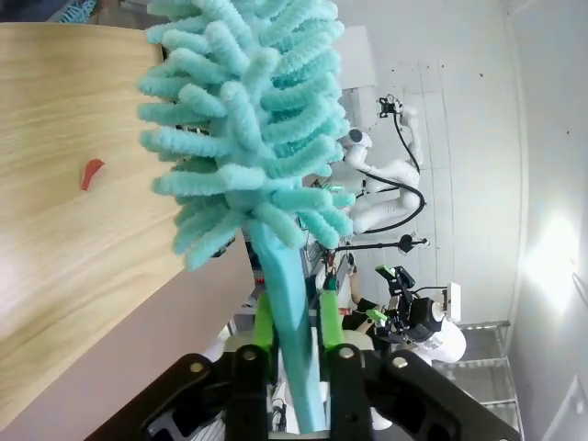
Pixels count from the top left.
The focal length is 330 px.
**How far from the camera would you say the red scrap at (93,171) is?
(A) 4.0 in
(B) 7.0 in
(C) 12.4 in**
B

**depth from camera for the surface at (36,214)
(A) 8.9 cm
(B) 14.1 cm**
B

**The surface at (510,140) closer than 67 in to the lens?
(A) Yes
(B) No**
B

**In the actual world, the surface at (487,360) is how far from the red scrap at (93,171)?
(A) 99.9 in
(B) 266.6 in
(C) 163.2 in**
C

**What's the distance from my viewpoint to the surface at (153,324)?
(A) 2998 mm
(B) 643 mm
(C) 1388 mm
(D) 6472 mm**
B

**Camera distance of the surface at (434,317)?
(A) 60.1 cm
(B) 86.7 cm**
A

